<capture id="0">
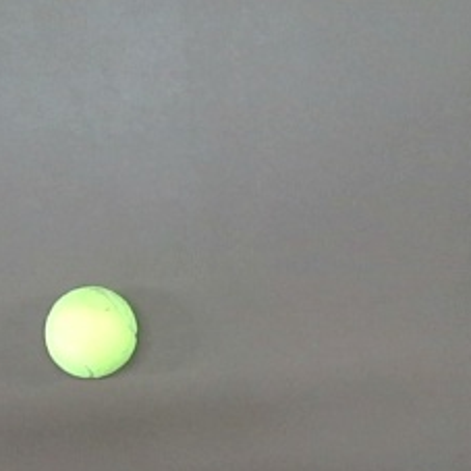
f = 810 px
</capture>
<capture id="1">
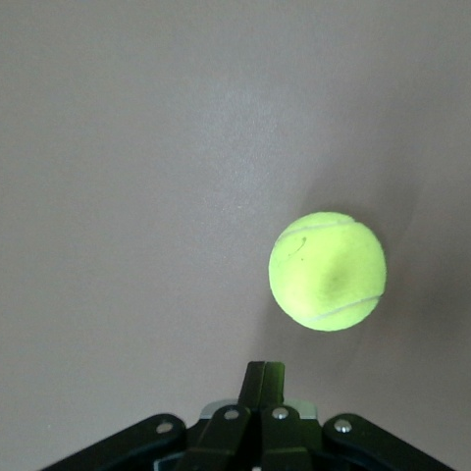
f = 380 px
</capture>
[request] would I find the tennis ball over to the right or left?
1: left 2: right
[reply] 2: right
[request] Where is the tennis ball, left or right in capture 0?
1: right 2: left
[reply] 2: left
